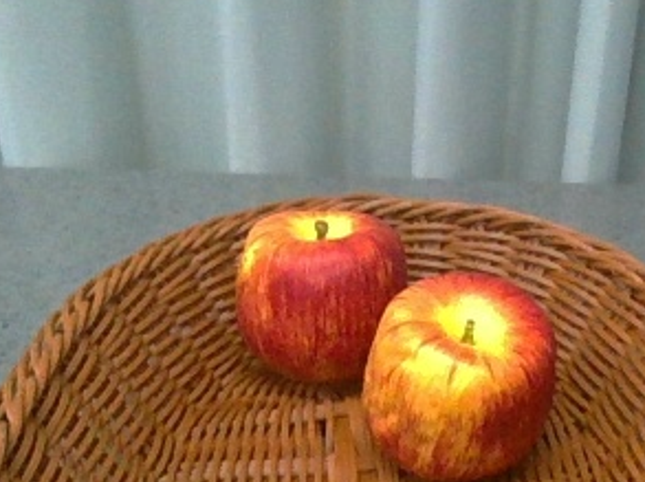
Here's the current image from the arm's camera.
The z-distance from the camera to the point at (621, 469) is 30.0 cm.
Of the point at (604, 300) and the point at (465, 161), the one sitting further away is the point at (465, 161).
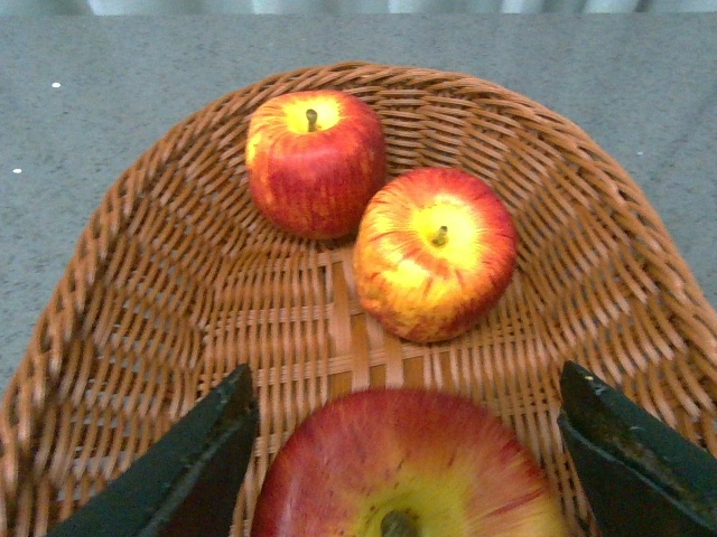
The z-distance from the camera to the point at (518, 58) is 38.1 cm.
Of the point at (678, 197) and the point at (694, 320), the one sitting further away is the point at (678, 197).
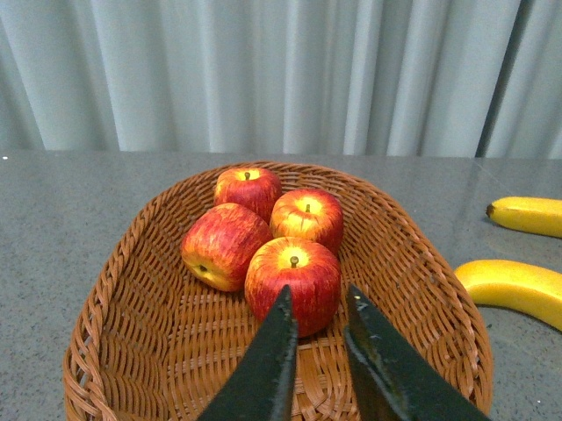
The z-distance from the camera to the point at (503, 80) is 58.4 cm.
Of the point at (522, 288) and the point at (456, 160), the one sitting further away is the point at (456, 160).
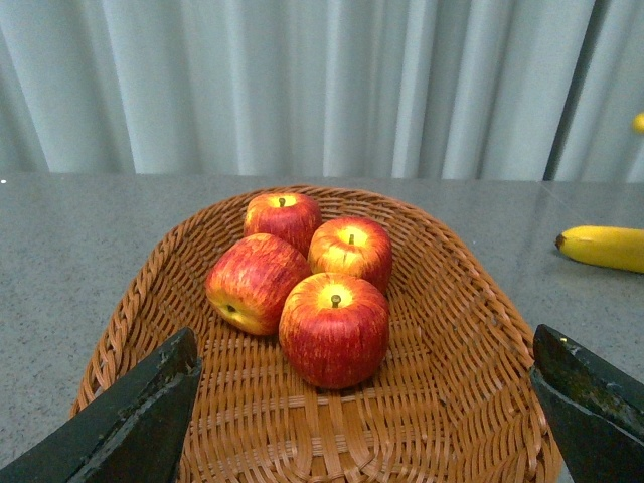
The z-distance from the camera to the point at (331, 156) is 63.3 cm.
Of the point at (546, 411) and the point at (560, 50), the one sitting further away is the point at (560, 50).
